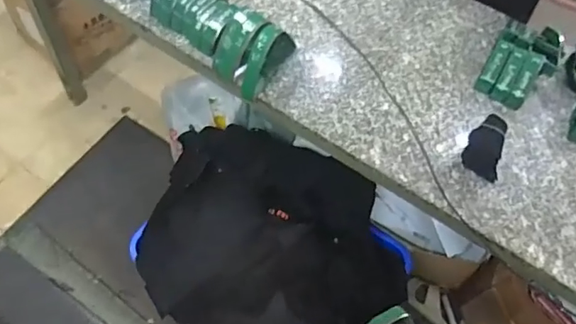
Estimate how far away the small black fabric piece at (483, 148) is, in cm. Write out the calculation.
Opposite edges: (493, 114), (480, 177)
Real size ≈ 12.8 cm
Size in pixels = √((493 − 480)² + (177 − 114)²) = 64 px
Focal length ≈ 520 px
Distance from the camera = focal length × real size / size in pixels = 520 × 12.8 / 64 = 104.0 cm
